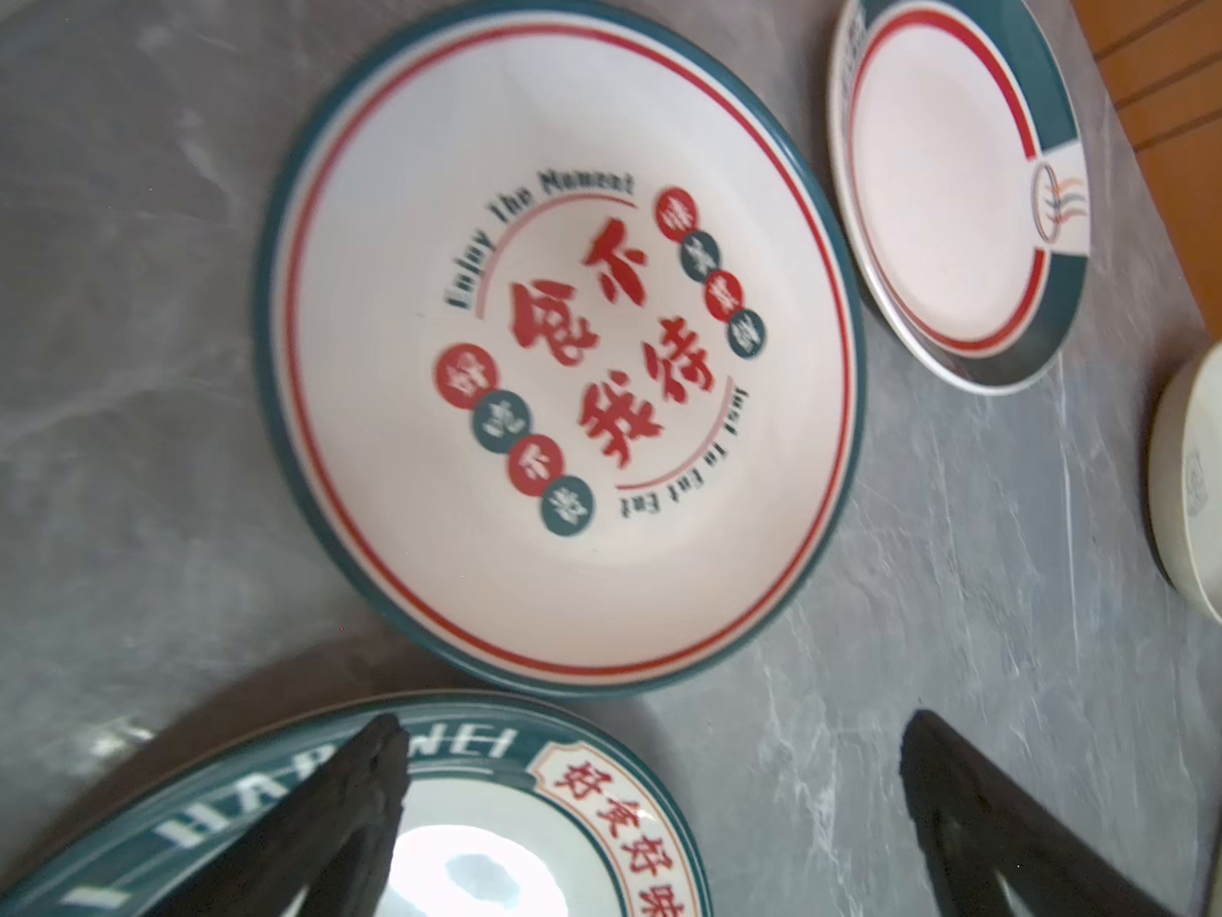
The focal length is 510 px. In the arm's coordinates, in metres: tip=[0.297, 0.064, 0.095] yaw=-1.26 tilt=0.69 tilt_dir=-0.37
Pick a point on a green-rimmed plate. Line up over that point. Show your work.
Green-rimmed plate: at (540, 823)
Going straight down, the gripper lands at: (547, 643)
Offset right in the picture ≈ 0.002 m
Offset up in the picture ≈ -0.054 m
Picture right, in the arm's axes = (cos(yaw), sin(yaw)) = (cos(-1.26), sin(-1.26)) = (0.306, -0.952)
Picture up, in the arm's axes = (-sin(yaw), cos(yaw)) = (0.952, 0.306)
Move = offset right × picture right + offset up × picture up = 0.002 × (0.306, -0.952) + (-0.054) × (0.952, 0.306) = (-0.051, -0.018) m
Goal = tip + move = (0.297, 0.064) + (-0.051, -0.018) = (0.246, 0.046) m
Distance to move = √((-0.051)² + (-0.018)²) = 0.054 m
Lined up before moving (within 0.02 m)? 0.054 ≥ 0.02, so no
